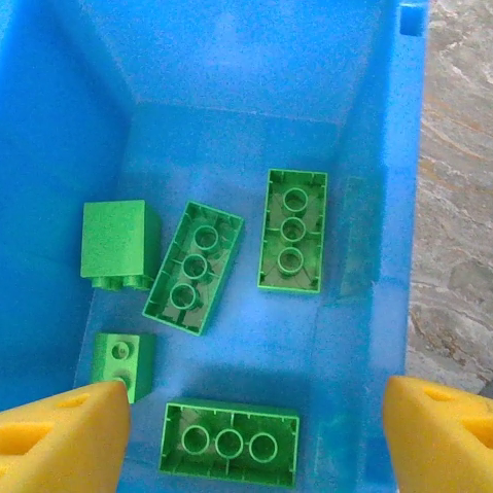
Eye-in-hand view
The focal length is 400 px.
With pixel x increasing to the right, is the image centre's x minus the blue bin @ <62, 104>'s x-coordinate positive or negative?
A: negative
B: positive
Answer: B
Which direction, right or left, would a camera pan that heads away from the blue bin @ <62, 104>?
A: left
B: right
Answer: B
